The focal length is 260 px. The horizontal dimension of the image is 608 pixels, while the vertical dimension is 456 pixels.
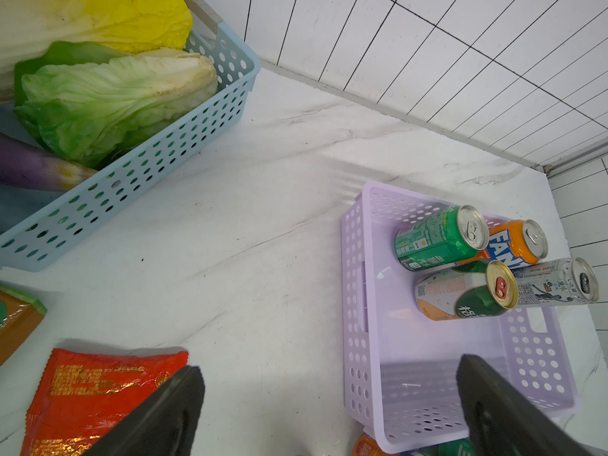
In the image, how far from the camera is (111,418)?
210mm

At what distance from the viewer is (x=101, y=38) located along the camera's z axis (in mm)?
245

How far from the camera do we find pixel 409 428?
25.5 cm

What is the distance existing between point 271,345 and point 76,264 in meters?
0.200

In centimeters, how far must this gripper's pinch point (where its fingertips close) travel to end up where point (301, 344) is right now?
21.7

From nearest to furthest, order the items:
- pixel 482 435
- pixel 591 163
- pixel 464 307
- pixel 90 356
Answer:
pixel 482 435
pixel 90 356
pixel 464 307
pixel 591 163

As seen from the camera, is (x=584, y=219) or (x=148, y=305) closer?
(x=148, y=305)

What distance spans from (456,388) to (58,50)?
579 mm

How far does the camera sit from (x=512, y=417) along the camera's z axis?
0.213ft

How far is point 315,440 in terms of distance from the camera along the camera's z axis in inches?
10.80

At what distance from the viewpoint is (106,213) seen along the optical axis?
0.823 feet

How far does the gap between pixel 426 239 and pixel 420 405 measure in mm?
206

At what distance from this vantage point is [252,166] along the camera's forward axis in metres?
0.342

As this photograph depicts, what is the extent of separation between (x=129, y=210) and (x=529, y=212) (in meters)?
0.768

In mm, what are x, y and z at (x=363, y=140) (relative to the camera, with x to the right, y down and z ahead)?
(104, -140, 435)

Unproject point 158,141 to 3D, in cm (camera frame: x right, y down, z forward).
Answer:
(-12.9, -7.2, 23.4)

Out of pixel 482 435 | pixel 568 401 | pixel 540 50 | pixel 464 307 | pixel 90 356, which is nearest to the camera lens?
pixel 482 435

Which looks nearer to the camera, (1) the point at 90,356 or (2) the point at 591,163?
(1) the point at 90,356

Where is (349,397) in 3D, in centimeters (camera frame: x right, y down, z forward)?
(5.1, 17.7, 28.4)

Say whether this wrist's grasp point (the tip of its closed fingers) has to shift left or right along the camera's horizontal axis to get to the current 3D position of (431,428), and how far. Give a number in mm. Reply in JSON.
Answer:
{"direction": "right", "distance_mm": 127}

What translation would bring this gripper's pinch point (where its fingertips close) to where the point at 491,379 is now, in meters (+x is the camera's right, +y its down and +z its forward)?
(0.053, -0.007, -0.019)

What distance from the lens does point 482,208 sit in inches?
19.91

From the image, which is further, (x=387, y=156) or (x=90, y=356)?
(x=387, y=156)

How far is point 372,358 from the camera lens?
23.7cm

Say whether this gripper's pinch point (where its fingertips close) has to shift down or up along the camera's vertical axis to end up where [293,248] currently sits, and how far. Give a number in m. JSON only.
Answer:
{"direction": "up", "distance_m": 0.026}

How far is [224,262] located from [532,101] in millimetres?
651

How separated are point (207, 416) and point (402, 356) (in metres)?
0.244
